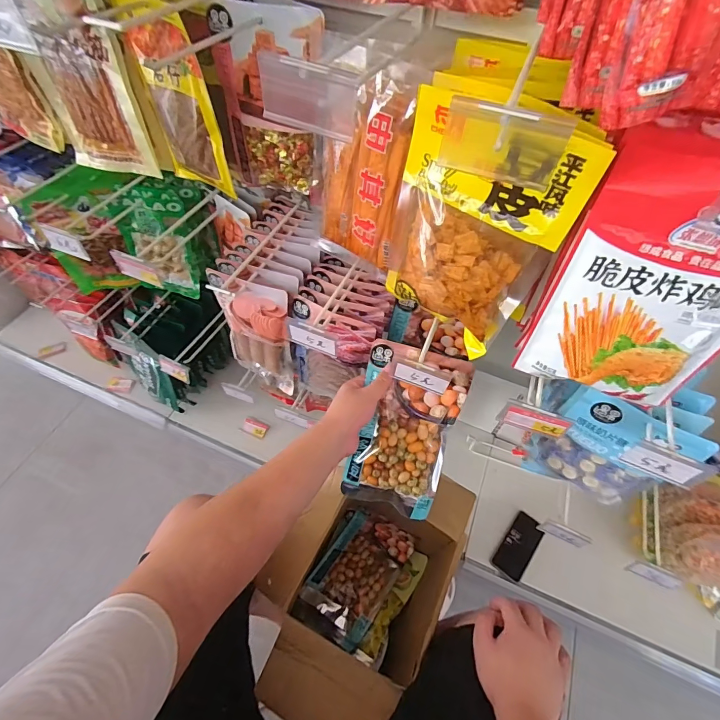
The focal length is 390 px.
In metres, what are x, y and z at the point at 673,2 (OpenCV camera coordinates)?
(0.179, -0.204, 0.224)

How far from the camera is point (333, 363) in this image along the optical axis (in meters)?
0.681

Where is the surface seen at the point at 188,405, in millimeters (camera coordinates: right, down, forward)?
(-480, 128, 1095)

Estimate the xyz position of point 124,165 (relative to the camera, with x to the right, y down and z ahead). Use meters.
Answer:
(-0.420, -0.347, 0.701)

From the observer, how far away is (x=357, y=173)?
496 mm

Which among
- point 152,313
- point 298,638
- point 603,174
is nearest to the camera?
point 603,174

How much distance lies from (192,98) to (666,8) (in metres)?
0.546

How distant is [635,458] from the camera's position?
46.6 centimetres

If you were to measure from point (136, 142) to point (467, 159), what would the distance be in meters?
0.584

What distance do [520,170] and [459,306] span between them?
5.83 inches

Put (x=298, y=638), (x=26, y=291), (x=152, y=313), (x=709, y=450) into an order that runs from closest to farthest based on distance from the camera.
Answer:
(x=709, y=450), (x=298, y=638), (x=152, y=313), (x=26, y=291)

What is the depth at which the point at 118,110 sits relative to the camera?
61.9 centimetres

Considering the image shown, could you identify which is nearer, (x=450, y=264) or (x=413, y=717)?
(x=450, y=264)

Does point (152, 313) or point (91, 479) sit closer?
point (152, 313)

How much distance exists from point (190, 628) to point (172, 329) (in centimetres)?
77.2

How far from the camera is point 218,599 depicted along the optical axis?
0.391m

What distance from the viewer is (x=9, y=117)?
68.9cm

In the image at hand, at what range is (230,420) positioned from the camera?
1.133 metres

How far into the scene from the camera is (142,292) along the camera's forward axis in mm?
1075

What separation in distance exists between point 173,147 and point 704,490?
123.2 centimetres

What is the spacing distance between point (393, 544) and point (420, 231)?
0.680 metres

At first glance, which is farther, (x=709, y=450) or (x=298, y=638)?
(x=298, y=638)

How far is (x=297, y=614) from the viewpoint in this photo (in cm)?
72.9
